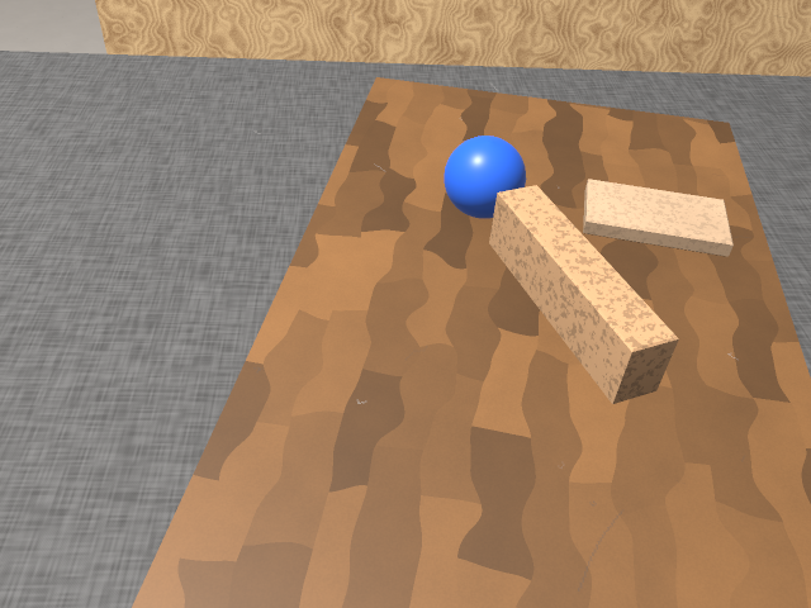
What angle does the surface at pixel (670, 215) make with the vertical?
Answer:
about 90°
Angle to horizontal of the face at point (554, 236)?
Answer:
about 0°
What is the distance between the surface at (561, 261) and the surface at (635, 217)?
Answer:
about 8.5 cm
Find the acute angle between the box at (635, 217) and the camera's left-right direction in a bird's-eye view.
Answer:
about 12°
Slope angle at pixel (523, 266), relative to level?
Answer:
about 90°
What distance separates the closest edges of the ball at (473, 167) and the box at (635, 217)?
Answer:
about 3.4 cm
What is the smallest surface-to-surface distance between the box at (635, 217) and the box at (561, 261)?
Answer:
about 2.8 cm
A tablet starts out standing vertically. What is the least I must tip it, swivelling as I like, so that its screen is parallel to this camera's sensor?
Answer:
about 42°
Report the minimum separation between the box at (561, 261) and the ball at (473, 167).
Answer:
about 0.6 cm
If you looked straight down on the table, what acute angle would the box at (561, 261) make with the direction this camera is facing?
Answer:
about 25°
